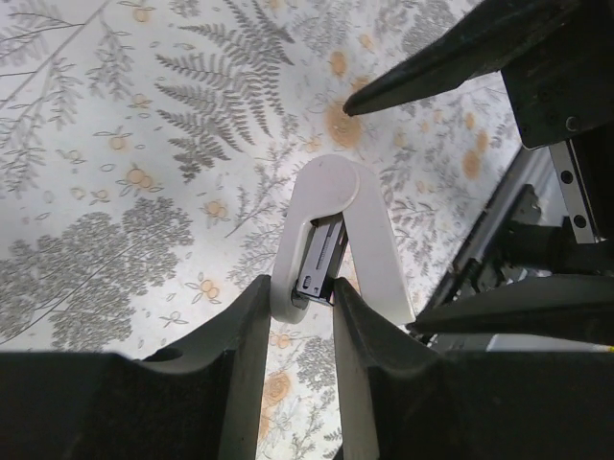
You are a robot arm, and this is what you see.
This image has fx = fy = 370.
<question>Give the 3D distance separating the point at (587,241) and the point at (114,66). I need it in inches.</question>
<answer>Measured in 3D, the distance from the point at (587,241) to the point at (114,66) is 11.2 inches.</answer>
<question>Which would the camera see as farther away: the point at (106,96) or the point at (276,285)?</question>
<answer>As for the point at (106,96) and the point at (276,285), the farther away is the point at (106,96).</answer>
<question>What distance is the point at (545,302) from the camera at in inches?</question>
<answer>From the lens, the point at (545,302) is about 5.0 inches away.</answer>
